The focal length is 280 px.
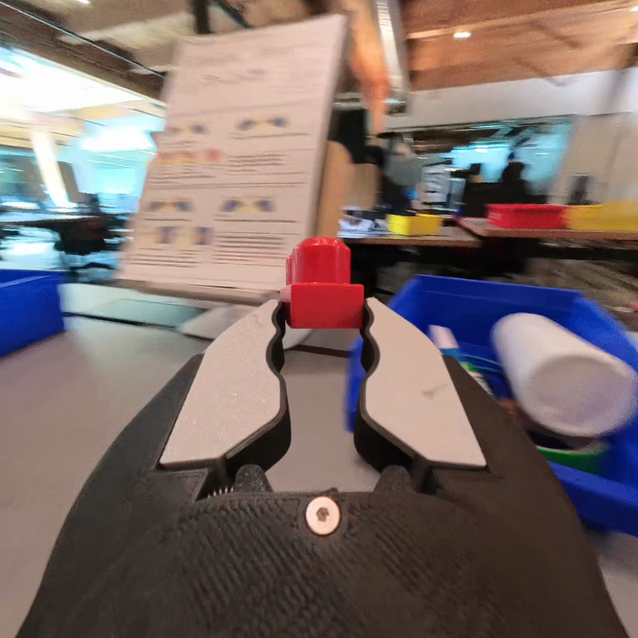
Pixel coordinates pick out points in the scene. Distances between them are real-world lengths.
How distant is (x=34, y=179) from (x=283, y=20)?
4.366 m

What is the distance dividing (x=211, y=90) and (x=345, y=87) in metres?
5.785

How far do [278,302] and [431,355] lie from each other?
66 millimetres

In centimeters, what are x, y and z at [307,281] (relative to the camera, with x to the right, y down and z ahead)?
(-0.5, -1.7, 12.2)

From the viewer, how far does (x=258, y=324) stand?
107 millimetres

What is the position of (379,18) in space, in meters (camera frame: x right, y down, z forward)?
(0.665, -3.248, 3.019)

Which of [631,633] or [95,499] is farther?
[631,633]

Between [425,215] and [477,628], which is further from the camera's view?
[425,215]

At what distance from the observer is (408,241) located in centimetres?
145.0

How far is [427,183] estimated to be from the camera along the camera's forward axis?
2.277m

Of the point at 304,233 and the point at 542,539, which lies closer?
the point at 542,539

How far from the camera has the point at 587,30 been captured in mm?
4207

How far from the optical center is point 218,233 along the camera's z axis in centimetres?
40.1

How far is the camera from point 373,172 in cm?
141.7

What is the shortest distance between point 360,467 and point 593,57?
7.640 meters

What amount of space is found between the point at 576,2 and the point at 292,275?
6.076 m

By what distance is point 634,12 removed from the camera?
3794 mm

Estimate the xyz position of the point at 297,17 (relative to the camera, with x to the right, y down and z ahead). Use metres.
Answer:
(-0.310, -4.550, 4.235)

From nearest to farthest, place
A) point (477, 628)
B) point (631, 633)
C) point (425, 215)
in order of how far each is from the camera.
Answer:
point (477, 628), point (631, 633), point (425, 215)

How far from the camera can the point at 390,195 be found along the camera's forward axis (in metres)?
1.921

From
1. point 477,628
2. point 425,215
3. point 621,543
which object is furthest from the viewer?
point 425,215

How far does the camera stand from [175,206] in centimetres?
42.4

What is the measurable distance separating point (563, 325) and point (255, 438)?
0.464 meters
